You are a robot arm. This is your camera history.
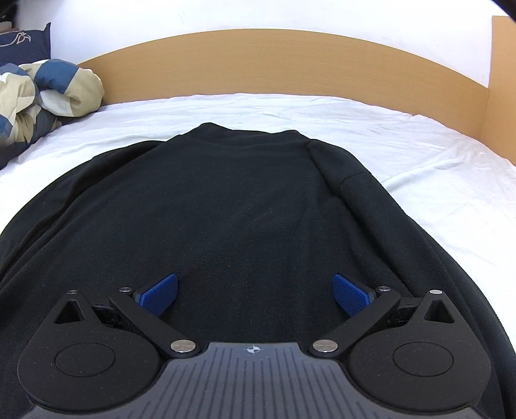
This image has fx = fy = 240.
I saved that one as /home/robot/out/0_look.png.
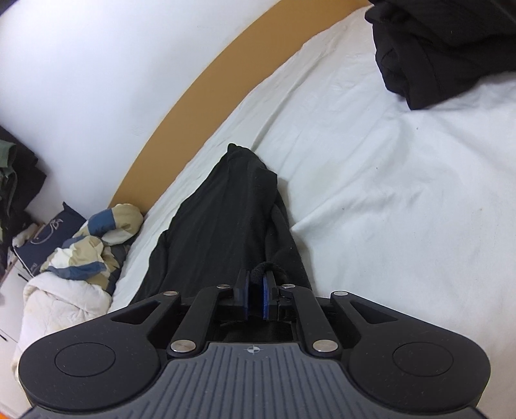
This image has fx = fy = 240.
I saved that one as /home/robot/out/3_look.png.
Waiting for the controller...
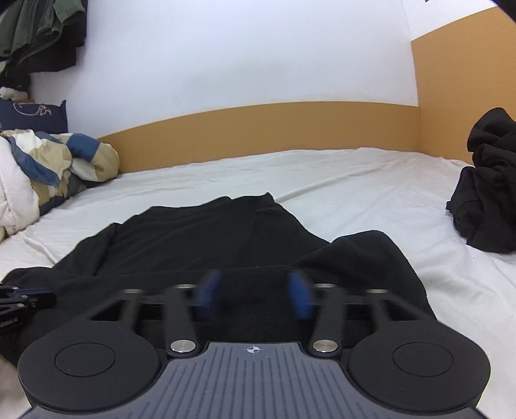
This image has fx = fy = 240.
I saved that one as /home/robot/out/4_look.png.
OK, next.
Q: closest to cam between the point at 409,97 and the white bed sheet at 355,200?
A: the white bed sheet at 355,200
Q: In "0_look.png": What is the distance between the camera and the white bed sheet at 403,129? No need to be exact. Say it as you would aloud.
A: forty-nine centimetres
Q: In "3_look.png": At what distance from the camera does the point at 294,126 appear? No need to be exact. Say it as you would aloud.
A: thirty-five centimetres
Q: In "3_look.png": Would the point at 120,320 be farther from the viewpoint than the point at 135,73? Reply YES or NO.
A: NO
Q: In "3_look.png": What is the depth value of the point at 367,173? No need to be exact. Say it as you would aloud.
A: eighteen centimetres
